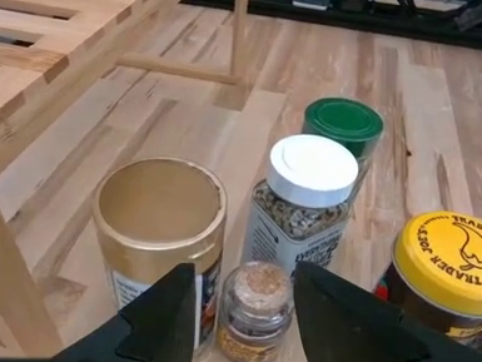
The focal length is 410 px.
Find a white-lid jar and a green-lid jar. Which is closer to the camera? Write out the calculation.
White-lid jar: at (309, 173), depth ~ 20.5 cm
Green-lid jar: at (344, 120), depth ~ 25.5 cm
Comparison: 20.5 < 25.5
Answer: white-lid jar
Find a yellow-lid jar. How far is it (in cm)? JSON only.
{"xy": [457, 256], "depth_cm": 16.2}
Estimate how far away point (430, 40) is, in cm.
57.0
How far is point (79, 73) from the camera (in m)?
0.155
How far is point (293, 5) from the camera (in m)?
0.633
